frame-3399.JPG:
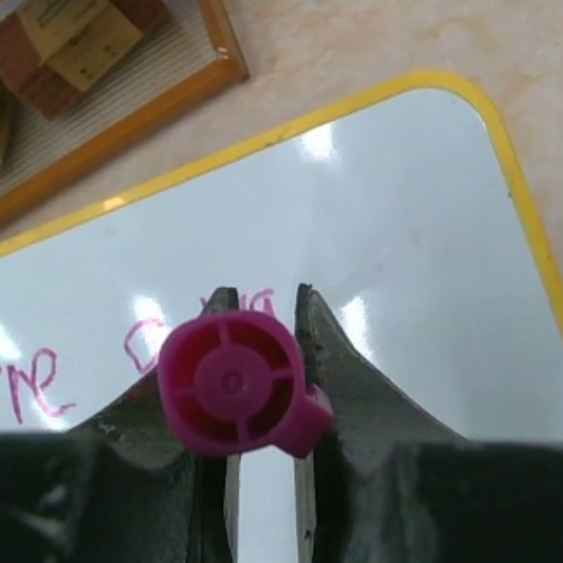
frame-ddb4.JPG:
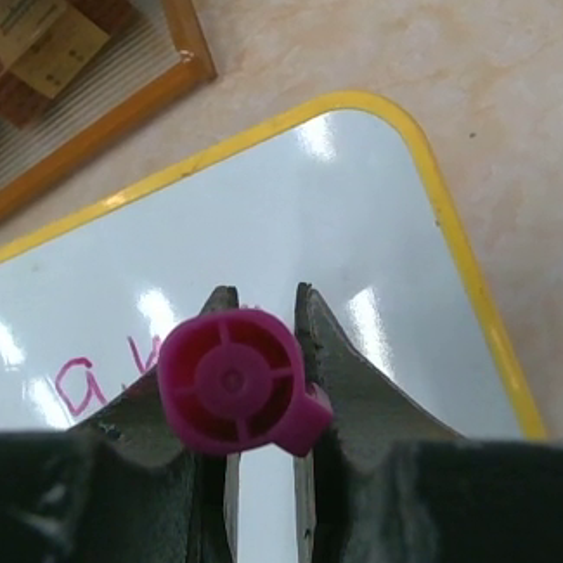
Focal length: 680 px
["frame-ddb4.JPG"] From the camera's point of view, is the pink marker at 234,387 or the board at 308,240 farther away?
board

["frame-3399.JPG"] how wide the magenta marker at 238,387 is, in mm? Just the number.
17

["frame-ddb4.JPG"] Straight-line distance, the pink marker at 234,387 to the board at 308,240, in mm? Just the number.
136

